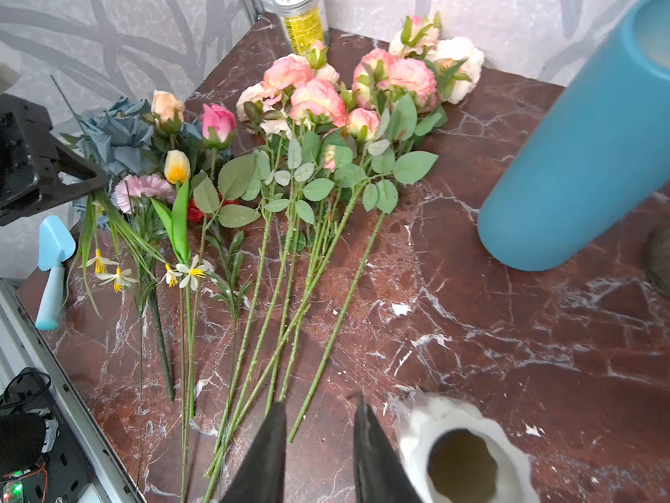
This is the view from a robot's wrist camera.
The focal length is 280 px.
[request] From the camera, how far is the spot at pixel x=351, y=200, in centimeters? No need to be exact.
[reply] 36 cm from the camera.
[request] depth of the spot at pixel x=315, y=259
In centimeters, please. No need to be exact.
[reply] Close to 36 cm.
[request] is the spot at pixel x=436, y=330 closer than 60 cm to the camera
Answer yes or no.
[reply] Yes
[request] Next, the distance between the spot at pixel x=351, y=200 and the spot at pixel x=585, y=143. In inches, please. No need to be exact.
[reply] approx 9 in
